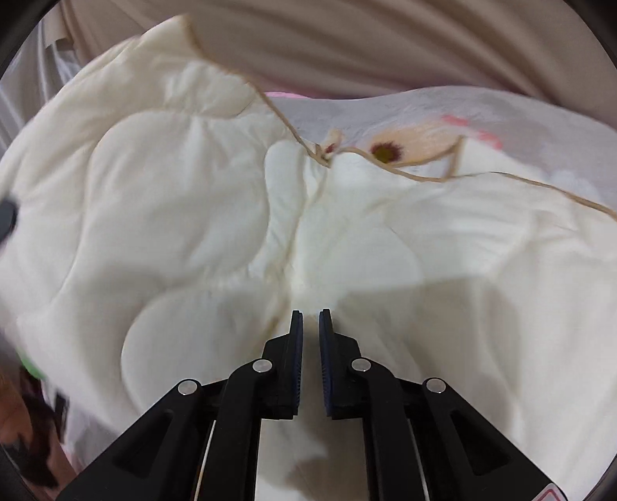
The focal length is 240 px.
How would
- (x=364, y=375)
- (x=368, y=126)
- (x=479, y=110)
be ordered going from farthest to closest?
(x=368, y=126) → (x=479, y=110) → (x=364, y=375)

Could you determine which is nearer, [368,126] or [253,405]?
[253,405]

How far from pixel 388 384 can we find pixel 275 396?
1.41 inches

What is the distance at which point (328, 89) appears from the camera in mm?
368

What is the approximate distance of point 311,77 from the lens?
0.36 m

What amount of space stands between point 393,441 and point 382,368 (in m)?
0.03

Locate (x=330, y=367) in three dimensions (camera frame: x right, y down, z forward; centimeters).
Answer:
(0.8, 4.1, 7.8)

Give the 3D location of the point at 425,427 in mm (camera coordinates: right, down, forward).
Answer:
(35, 52, 52)

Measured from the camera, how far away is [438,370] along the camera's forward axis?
0.316 feet

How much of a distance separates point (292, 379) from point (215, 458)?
0.131ft

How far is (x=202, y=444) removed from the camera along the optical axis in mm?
50

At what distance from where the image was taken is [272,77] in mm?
382

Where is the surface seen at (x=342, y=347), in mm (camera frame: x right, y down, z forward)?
(13, 38, 90)

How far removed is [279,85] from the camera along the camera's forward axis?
397 millimetres

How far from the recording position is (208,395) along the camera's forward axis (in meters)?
0.06

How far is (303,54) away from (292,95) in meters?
0.10

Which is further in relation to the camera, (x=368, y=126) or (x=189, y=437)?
(x=368, y=126)

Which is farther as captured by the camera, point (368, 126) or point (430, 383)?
point (368, 126)

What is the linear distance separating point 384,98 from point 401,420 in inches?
17.14

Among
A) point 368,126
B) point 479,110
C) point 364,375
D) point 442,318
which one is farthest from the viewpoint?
point 368,126

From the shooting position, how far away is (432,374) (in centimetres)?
9.6

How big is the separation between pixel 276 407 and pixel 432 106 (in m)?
0.40

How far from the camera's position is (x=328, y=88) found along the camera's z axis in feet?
1.20
